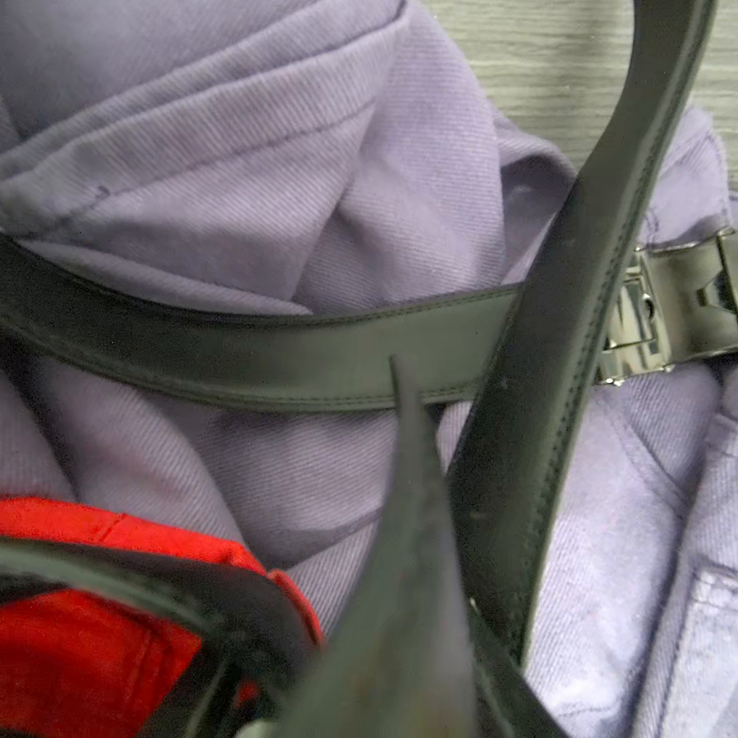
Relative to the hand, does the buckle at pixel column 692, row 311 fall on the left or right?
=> right
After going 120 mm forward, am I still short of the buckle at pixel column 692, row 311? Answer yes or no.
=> no
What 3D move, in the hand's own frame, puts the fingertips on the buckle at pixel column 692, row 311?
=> right: 101 mm / up: 47 mm / forward: 59 mm
